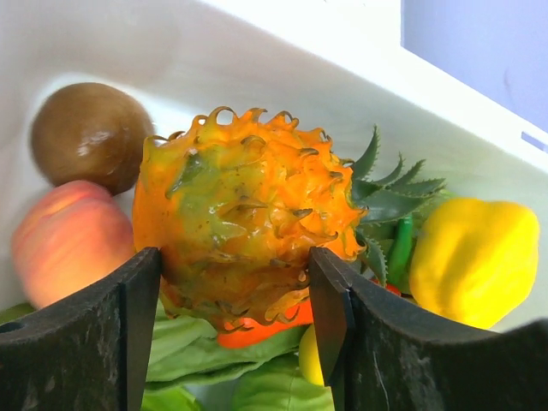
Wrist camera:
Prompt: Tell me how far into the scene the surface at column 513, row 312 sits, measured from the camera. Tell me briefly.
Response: Approximately 316 mm.

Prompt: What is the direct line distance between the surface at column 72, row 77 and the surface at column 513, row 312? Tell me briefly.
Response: Around 379 mm.

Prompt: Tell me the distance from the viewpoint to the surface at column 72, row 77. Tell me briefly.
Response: Close to 228 mm.

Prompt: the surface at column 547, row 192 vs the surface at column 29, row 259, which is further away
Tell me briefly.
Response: The surface at column 547, row 192, it's more distant.

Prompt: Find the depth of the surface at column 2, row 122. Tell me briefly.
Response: Close to 180 mm.

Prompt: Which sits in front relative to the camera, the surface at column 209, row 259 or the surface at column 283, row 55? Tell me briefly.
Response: The surface at column 209, row 259 is closest.

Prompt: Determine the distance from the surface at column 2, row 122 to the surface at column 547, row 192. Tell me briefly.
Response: roughly 358 mm

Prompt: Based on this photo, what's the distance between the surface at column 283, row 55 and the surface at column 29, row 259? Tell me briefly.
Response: They're about 163 mm apart.

